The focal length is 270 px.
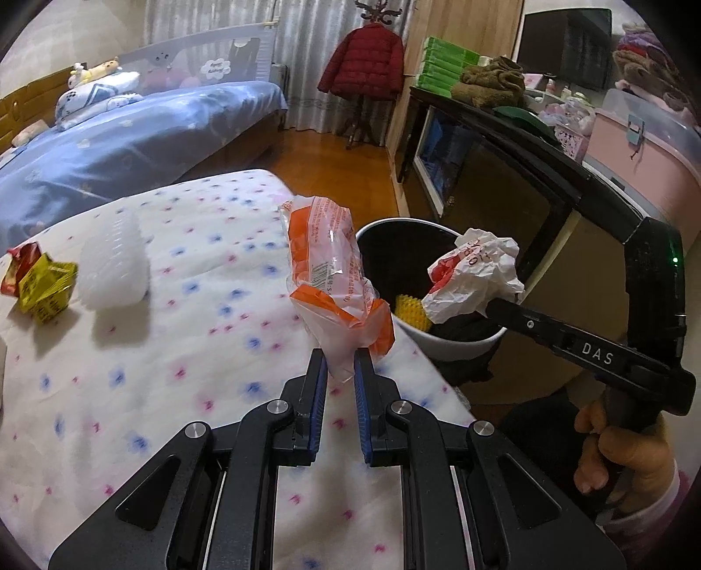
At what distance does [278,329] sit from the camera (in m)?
0.179

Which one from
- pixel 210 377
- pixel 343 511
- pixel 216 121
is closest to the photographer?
pixel 343 511

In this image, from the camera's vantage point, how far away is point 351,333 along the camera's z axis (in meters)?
0.109

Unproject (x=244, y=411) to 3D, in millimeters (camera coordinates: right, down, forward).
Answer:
(-53, 70, 137)

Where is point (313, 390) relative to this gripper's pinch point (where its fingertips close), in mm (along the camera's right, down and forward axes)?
(-8, 0, -43)

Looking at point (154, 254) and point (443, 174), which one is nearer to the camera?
point (154, 254)

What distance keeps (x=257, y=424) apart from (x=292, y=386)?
0.080 ft

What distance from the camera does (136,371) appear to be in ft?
0.444

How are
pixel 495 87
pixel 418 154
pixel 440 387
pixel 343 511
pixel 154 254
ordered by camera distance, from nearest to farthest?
1. pixel 343 511
2. pixel 440 387
3. pixel 154 254
4. pixel 495 87
5. pixel 418 154

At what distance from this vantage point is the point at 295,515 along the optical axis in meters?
0.100

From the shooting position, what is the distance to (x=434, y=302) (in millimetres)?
171

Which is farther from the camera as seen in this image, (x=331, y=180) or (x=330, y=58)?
(x=330, y=58)

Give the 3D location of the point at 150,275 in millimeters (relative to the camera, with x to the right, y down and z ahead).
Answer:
(-158, -11, 190)

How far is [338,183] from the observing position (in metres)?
1.459

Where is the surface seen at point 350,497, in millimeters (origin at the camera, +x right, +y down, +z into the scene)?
(7, 110, 111)

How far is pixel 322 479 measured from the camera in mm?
116

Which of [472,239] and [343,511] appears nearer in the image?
[343,511]

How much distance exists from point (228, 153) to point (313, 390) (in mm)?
1222

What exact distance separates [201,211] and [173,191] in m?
0.076

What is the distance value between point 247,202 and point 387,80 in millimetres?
1928

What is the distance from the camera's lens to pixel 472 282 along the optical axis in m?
0.158

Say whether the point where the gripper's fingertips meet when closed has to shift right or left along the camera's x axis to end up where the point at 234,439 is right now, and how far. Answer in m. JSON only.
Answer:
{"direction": "left", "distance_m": 0.030}

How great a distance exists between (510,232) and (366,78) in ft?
6.191

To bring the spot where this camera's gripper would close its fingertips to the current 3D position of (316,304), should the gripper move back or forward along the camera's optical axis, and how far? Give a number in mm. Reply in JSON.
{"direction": "back", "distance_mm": 19}

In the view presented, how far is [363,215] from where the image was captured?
124.6 cm

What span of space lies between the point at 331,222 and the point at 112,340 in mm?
177

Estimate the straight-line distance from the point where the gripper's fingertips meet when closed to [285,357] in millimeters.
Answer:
49
